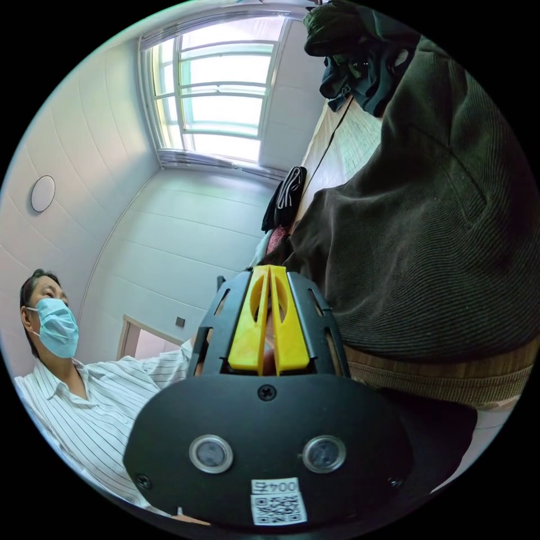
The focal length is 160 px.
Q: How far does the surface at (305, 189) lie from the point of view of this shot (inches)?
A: 31.2 in, roughly.
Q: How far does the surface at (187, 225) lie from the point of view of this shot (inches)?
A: 78.9 in, roughly.
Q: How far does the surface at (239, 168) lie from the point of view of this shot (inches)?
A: 88.7 in, roughly.
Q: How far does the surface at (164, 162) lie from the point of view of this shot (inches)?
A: 85.8 in, roughly.
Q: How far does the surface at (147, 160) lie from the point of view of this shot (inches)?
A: 72.6 in, roughly.
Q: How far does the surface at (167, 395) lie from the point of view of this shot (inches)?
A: 1.6 in, roughly.
